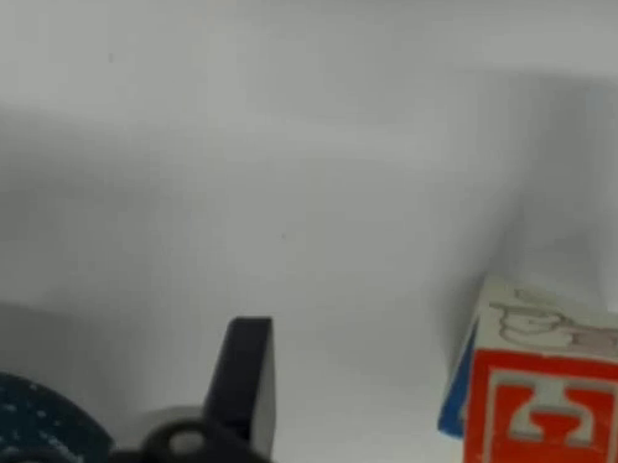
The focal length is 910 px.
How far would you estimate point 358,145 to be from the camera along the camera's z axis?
0.703ft

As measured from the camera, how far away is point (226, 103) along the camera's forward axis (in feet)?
0.720

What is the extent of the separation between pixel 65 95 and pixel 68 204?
0.091 feet

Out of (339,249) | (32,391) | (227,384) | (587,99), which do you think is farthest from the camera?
(32,391)

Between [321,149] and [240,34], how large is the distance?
3.3cm

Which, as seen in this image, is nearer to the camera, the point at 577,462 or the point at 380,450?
the point at 577,462

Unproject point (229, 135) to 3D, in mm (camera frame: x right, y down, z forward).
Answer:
(-19, -23, 221)

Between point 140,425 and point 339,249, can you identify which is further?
point 140,425

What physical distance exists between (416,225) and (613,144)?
4.9 cm

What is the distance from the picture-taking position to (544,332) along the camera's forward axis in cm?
16.2

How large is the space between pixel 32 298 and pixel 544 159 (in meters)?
0.137

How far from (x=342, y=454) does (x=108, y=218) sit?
0.085 m

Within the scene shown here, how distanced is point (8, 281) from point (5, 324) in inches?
0.48

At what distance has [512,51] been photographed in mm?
201

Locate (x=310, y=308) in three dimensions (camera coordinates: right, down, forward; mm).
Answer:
(0, 19, 226)

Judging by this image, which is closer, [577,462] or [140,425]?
[577,462]

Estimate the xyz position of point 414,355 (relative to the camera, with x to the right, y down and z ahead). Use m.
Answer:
(0.026, 0.031, 0.222)

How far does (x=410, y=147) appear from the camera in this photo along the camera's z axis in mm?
211

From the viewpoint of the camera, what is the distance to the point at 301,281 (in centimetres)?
22.5

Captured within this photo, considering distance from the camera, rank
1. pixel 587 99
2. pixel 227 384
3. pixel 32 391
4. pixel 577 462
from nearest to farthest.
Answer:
pixel 227 384
pixel 577 462
pixel 587 99
pixel 32 391

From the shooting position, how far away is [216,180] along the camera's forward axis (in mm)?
224

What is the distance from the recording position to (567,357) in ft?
0.500

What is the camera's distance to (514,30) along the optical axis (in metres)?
0.200
